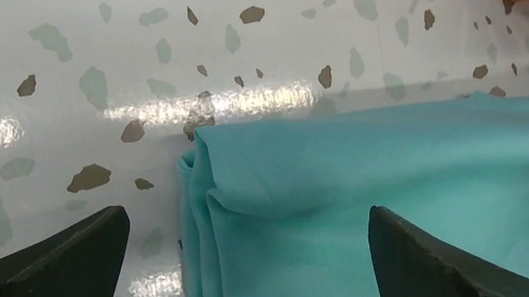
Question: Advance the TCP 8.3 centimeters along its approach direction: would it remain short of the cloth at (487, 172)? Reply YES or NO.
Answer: NO.

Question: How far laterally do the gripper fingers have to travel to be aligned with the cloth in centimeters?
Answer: right: 12.3

